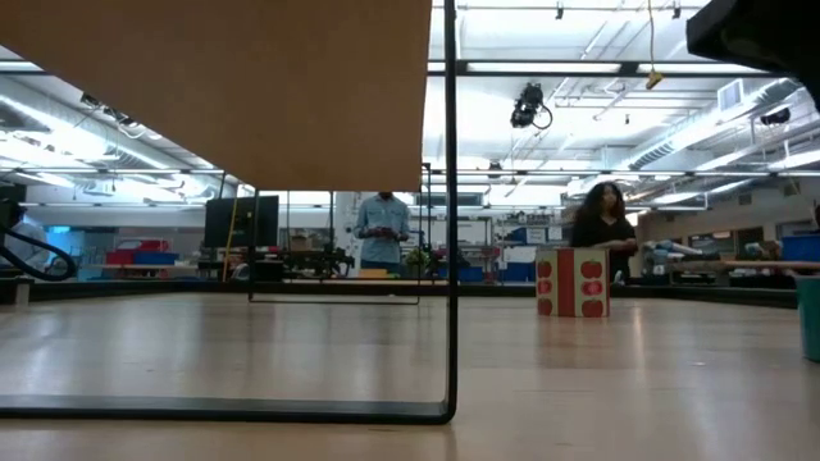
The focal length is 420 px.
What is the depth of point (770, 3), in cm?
14.8
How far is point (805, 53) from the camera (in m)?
0.147
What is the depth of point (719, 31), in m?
0.172
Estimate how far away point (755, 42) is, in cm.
15.9
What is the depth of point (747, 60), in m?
0.188
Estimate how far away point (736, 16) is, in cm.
16.3
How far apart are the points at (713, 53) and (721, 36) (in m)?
0.016
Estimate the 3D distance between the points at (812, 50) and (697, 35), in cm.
4.5
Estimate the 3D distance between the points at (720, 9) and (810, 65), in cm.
4.3
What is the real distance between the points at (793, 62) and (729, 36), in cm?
2.4
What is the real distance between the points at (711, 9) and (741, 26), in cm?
2.1
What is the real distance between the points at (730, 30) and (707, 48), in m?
0.018
